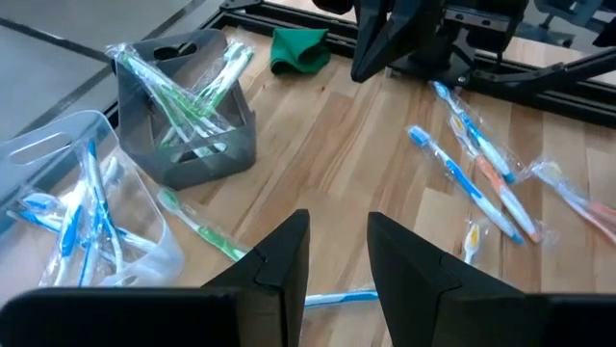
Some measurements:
Query: What forward distance along the tool axis separates the fingertips from the green toothbrush seen at <203, 231>?
[a] 63.0 cm
[b] 35.2 cm
[c] 19.6 cm
Result: c
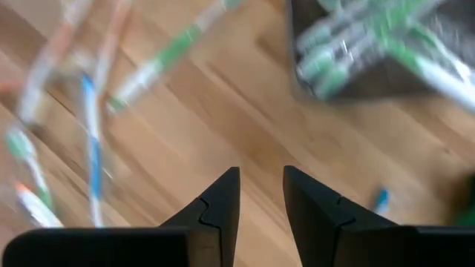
Query: What forward distance along the tool axis separates the fingertips from the grey bin seen at <371, 51>?
[a] 6.2 cm
[b] 14.9 cm
[c] 9.6 cm
[d] 23.0 cm
Result: c
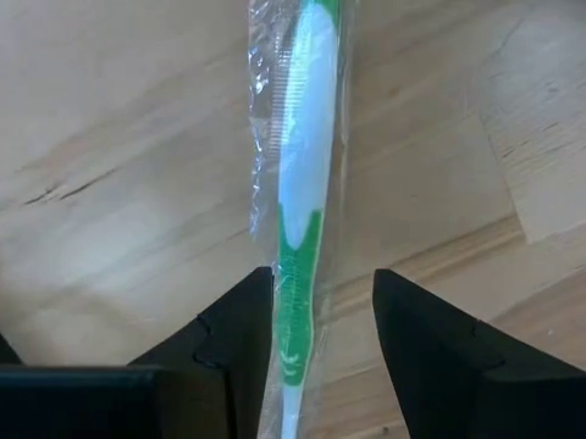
Query: What forward distance along the tool axis separates the fingertips from the green-and-white toothbrush seen at <302, 232>?
Result: 0.6 cm.
